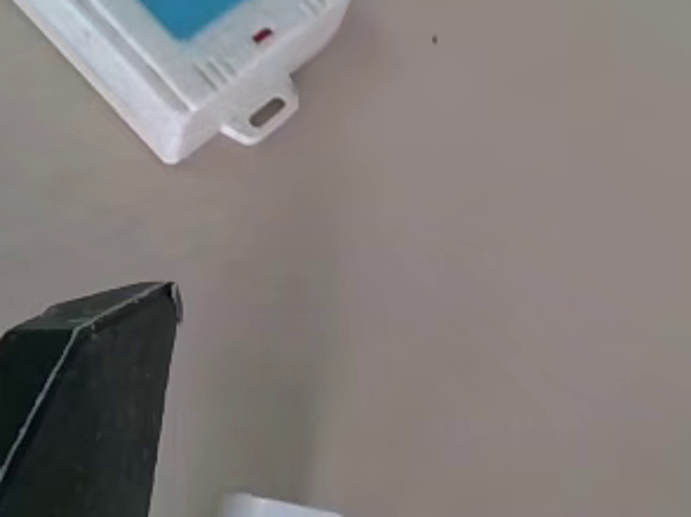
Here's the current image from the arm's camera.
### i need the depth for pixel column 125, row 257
Pixel column 125, row 257 sits about 23.0 cm away.

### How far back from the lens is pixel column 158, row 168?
The depth is 23.7 cm.

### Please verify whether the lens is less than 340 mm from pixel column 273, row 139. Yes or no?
yes

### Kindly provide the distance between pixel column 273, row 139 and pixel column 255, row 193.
I'd say 1.6 cm.

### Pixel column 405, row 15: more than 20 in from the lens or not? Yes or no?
no

